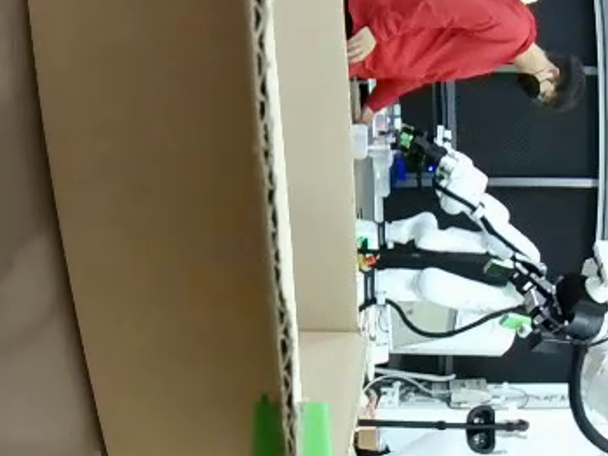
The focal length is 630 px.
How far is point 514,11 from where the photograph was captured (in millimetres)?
2586

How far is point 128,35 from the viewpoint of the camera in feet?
0.662

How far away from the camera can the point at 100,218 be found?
0.738 ft

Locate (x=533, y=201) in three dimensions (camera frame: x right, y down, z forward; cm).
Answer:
(184.9, -23.4, 485.8)

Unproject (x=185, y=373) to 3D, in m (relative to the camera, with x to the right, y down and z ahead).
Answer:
(-0.045, 0.055, 0.234)

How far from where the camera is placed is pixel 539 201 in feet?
15.907

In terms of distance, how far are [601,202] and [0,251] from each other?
16.817 feet

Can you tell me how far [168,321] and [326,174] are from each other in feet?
0.575

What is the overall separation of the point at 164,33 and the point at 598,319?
0.784 metres

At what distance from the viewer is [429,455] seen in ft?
3.405

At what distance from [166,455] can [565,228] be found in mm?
5092

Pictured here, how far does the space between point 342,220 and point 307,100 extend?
0.255 feet

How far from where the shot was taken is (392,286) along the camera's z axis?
2.249 meters

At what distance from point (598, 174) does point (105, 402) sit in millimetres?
5061

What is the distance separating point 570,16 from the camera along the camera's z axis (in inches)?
171.82

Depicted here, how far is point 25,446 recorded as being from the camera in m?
0.220

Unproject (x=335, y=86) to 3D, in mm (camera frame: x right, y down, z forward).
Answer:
(19, -84, 366)

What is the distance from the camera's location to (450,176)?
7.092 ft
